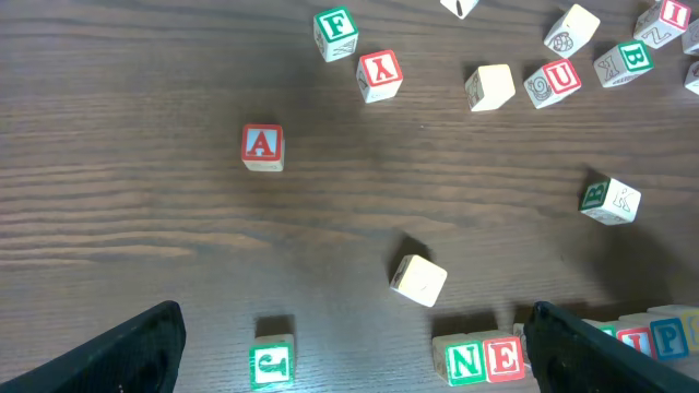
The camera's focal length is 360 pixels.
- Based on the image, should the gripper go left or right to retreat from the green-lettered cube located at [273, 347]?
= right
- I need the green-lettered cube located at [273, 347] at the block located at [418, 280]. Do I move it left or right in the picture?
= right
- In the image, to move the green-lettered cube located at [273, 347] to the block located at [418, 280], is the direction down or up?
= up
